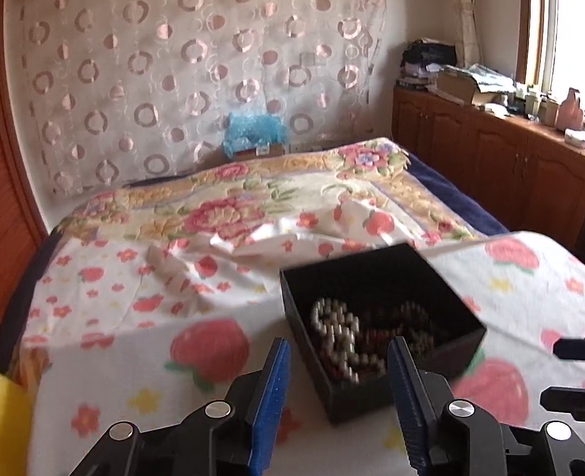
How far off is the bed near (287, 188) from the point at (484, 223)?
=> About 680 mm
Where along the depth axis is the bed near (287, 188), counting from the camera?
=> About 1174 mm
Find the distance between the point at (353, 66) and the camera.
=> About 1856 mm
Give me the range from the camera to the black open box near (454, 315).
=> About 238 mm
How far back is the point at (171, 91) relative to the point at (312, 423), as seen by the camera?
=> About 1466 mm
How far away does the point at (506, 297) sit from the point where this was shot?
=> About 299 mm
